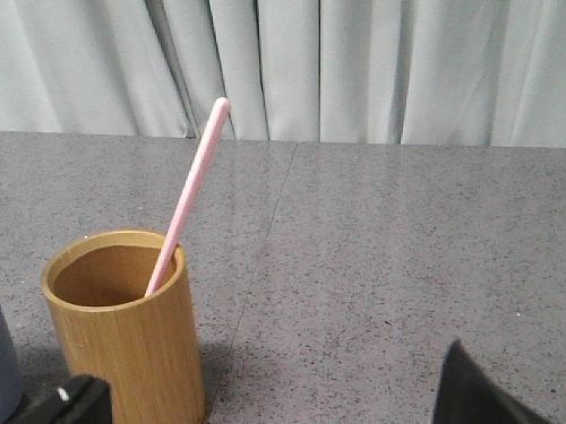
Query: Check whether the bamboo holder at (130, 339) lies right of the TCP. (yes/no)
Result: No.
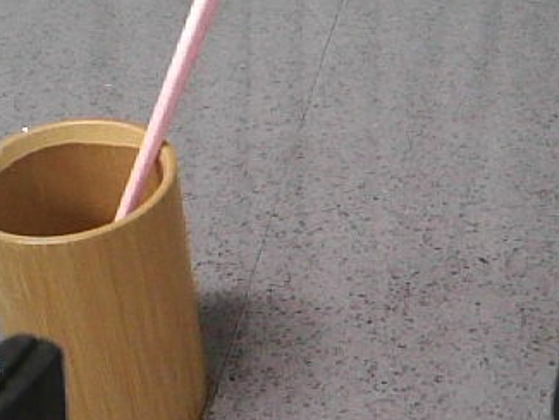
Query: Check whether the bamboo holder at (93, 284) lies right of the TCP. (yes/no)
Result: No.
